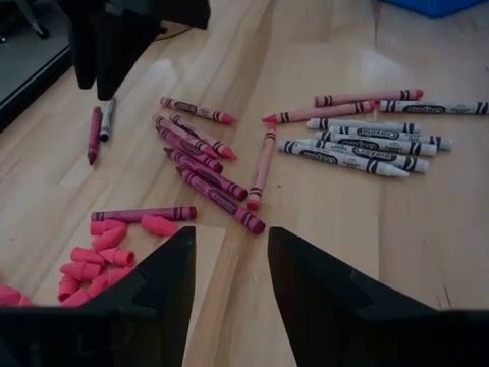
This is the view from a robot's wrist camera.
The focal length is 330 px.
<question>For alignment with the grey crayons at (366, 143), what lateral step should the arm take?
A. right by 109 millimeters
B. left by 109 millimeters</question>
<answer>A.</answer>
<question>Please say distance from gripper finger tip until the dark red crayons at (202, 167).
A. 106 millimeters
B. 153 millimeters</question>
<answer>B.</answer>
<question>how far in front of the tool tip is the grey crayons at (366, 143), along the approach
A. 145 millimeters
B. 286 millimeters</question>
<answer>A.</answer>
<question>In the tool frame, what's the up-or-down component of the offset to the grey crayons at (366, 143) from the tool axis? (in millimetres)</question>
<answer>Up by 2 millimeters.</answer>
